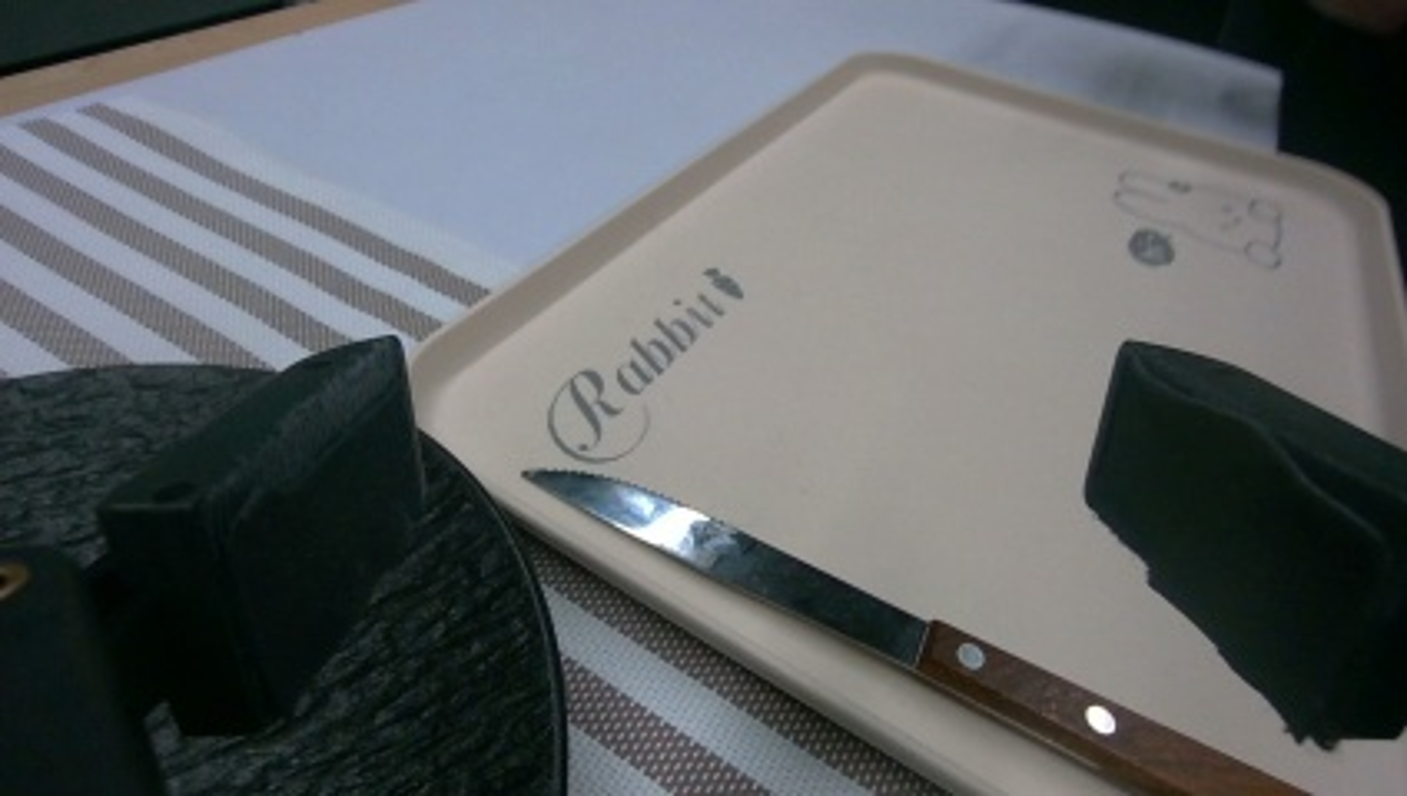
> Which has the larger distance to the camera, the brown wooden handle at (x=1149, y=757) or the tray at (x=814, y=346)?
The tray.
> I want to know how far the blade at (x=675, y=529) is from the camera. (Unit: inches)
7.3 inches.
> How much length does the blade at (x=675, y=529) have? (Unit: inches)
3.9 inches.
